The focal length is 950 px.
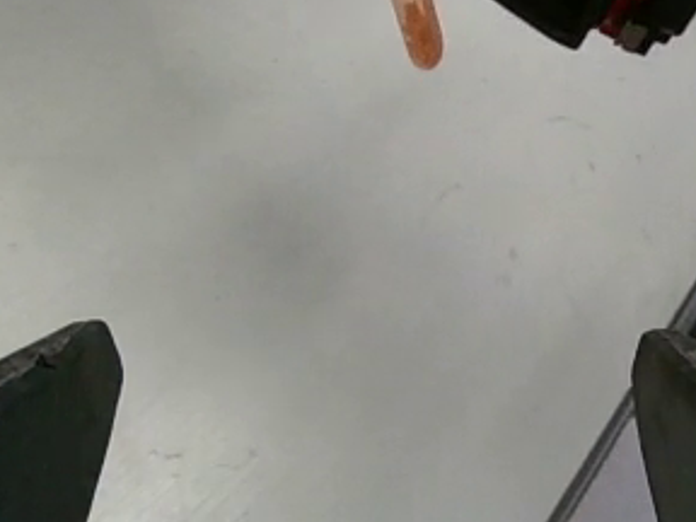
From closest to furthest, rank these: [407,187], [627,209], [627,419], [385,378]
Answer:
[385,378]
[407,187]
[627,419]
[627,209]

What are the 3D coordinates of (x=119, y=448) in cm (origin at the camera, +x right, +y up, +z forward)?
(-8.3, -6.8, 35.4)

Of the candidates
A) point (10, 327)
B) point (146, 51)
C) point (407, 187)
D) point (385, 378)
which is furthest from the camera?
point (407, 187)

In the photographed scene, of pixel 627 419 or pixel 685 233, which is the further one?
pixel 685 233

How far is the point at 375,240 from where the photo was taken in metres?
0.450

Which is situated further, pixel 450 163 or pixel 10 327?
pixel 450 163

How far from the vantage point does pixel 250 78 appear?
0.431 m

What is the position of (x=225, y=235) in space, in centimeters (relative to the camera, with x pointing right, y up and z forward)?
(-5.1, 1.1, 40.3)

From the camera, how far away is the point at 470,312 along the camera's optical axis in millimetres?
473

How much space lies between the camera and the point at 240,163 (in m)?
0.417

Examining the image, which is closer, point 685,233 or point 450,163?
point 450,163

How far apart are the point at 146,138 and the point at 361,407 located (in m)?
0.147

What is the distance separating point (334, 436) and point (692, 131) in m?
0.375

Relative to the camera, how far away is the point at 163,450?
36.3cm

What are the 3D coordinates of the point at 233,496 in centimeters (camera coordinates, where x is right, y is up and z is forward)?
(-4.4, -9.1, 37.4)

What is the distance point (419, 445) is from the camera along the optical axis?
43.4 centimetres

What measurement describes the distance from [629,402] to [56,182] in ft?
1.102

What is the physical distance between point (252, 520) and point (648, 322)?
0.290 m

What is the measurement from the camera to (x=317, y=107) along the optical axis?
451 millimetres

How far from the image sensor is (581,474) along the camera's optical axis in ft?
1.609

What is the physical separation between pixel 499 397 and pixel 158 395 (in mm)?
181

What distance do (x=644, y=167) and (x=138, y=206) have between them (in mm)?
347

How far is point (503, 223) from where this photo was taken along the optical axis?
506 mm
